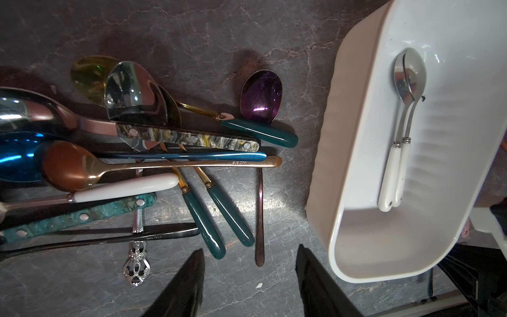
Estimate the camera's range to the purple spoon seen at (261,91).
The depth is 148 millimeters.

I'm wondering whether the purple spoon seen at (261,91) is less wide than 80 millimeters.
Yes.

